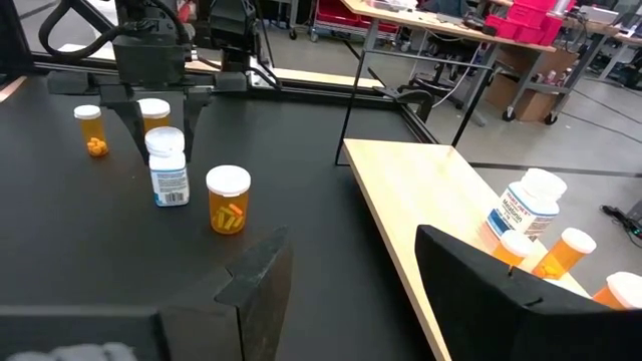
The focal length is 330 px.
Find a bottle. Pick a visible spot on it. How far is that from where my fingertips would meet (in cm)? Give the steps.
Where the fingertips would meet: at (354, 237), depth ≈ 10.9 cm
Bottle: at (164, 138), depth ≈ 34.2 cm
Forward = object depth - fingertip depth = 34.2 - 10.9 = 23.3 cm
Right of the fingertips ≈ -17.8 cm
Down from the fingertips ≈ -6.5 cm
Distance = √(forward² + right² + down²) = √(23.3² + (-17.8)² + (-6.5)²) = 30.0 cm
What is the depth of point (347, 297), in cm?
33.1
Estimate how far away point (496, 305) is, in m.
0.065
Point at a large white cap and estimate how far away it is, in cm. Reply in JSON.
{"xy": [578, 240], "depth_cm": 30.7}
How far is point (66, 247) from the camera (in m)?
0.314
